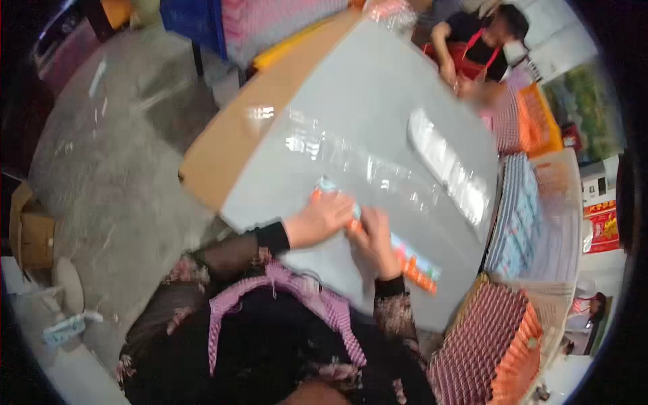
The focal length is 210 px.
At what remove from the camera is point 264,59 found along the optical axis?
0.495 m

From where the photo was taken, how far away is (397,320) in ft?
1.162

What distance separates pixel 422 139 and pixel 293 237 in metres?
0.492

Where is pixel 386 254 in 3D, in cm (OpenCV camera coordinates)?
(15.1, 11.4, 41.4)

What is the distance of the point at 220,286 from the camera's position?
0.324 meters

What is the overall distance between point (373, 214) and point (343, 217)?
7.8 cm

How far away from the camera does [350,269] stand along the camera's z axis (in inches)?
19.00

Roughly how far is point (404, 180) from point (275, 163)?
34.2 centimetres

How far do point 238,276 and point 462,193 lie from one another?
2.348 feet

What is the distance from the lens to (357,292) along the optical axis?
480 mm

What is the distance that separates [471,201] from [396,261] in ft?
1.410

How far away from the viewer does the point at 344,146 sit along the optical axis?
50.0cm

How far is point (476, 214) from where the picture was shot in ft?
1.873

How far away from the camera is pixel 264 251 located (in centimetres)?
37.3

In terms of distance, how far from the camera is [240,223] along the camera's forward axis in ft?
1.307

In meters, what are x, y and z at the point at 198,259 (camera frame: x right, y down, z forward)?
(-0.199, 0.101, 0.308)

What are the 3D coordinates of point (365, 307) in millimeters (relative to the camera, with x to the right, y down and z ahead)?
(132, 277, 479)
